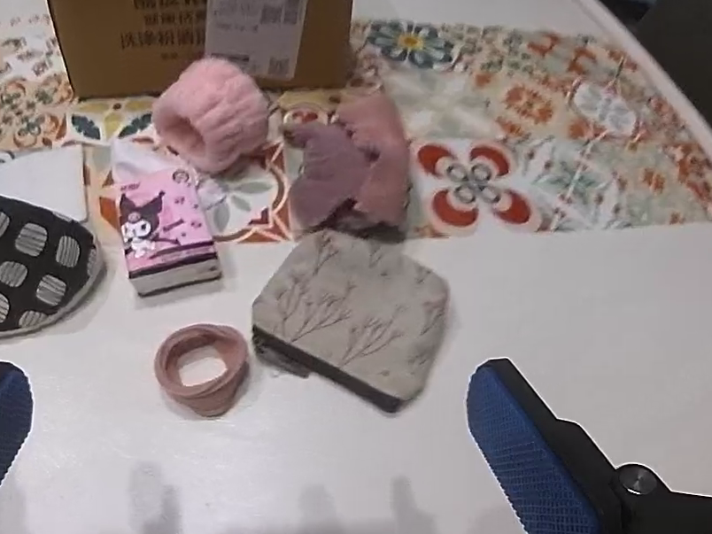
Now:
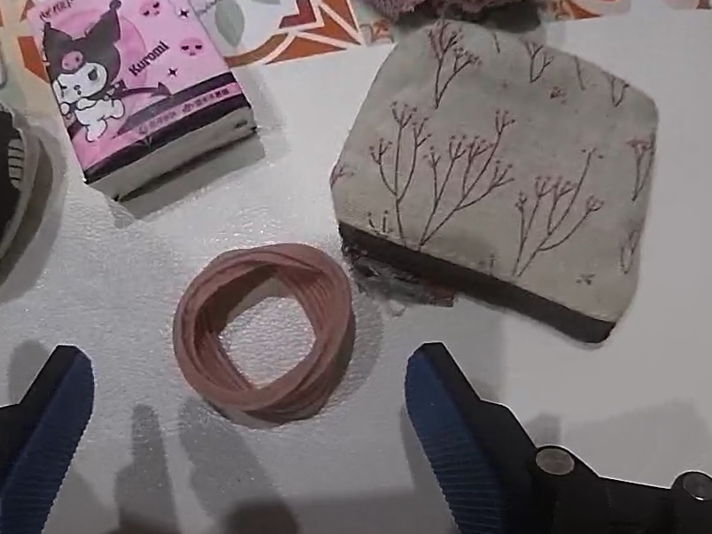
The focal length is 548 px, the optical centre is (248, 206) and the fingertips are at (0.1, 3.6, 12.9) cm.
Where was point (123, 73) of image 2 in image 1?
[159, 229]
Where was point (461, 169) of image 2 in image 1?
[323, 308]
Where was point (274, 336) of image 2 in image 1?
[203, 367]
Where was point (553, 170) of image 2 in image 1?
[375, 314]
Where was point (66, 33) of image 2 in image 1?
[133, 201]
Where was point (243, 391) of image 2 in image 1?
[182, 384]
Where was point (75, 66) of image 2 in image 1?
[135, 220]
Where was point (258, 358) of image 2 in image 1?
[191, 375]
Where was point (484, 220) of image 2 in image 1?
[330, 335]
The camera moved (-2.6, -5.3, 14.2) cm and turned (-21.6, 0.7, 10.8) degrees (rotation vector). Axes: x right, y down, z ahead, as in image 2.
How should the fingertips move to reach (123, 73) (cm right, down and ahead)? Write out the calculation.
In image 1: (159, 229)
Lens distortion: too large to triangulate
Depth ≈ 15.4 cm
Right of the camera ≈ -3.7 cm
Down from the camera ≈ -3.9 cm
From the fingertips = (right, down, depth) − fingertips = (-3.7, -3.9, 15.4) − (0.1, 3.6, 12.9) = (-3.8, -7.5, 2.5) cm
Between the fingers? no
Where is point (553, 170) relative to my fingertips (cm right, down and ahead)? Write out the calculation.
In image 1: (375, 314)
Lens distortion: too large to triangulate
Depth ≈ 14.4 cm
Right of the camera ≈ 9.1 cm
Down from the camera ≈ -1.1 cm
From the fingertips = (right, down, depth) − fingertips = (9.1, -1.1, 14.4) − (0.1, 3.6, 12.9) = (9.0, -4.7, 1.5) cm
Between the fingers? no
